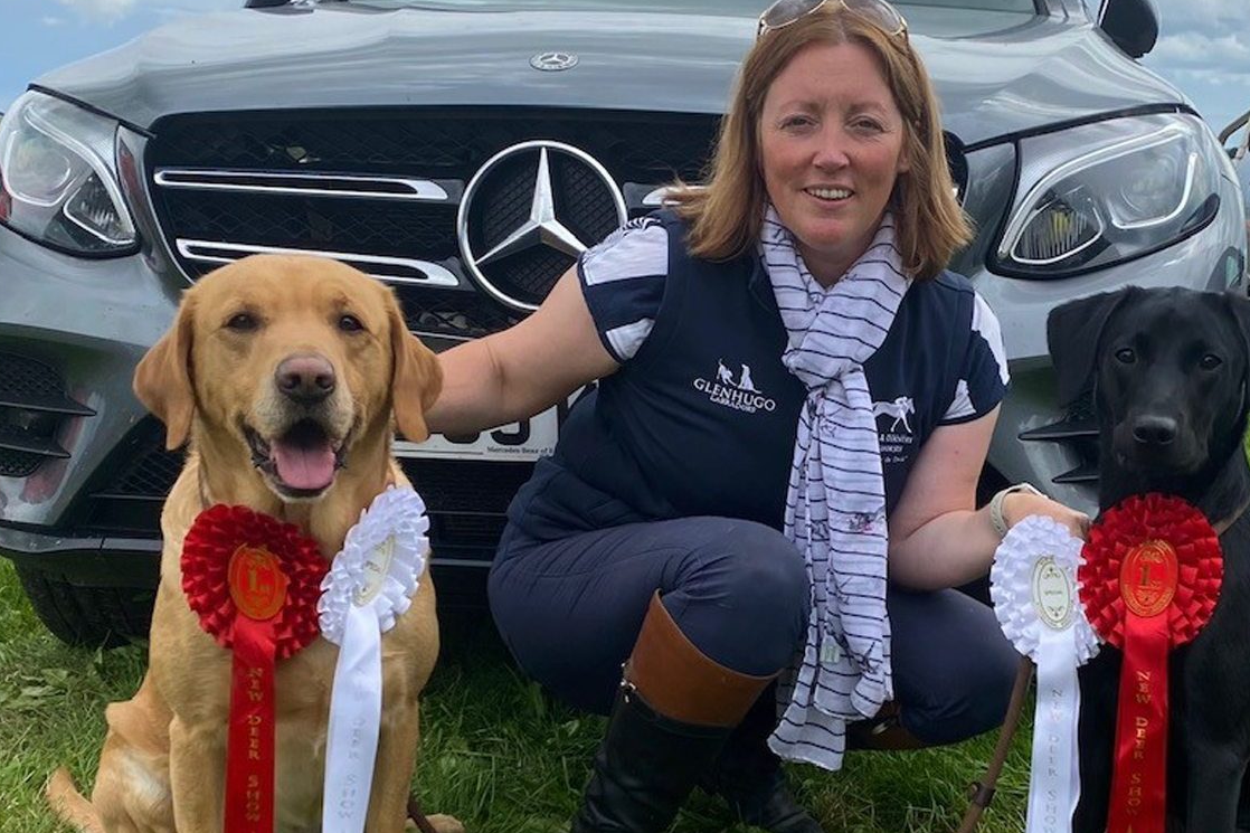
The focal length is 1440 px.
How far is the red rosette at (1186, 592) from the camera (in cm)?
226.0
